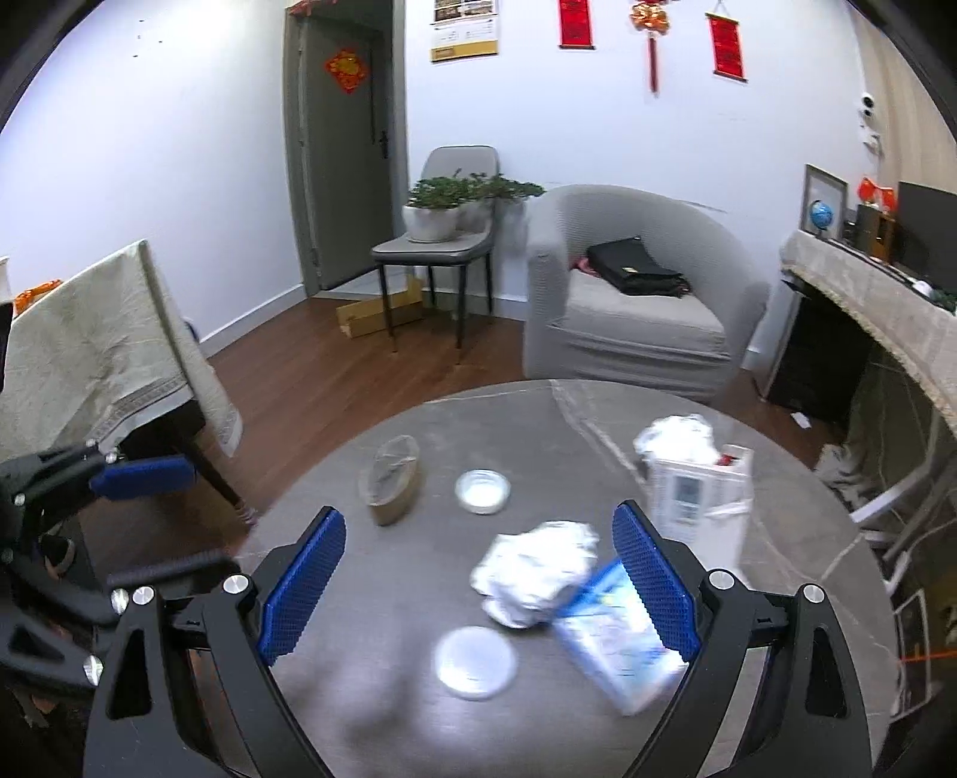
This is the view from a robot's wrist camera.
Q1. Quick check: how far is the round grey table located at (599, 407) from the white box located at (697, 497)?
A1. about 166 mm

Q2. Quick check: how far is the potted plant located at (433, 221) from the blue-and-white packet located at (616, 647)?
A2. about 1363 mm

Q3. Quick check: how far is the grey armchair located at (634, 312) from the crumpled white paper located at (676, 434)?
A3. about 774 mm

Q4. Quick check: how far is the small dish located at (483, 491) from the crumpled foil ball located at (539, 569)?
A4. about 90 mm

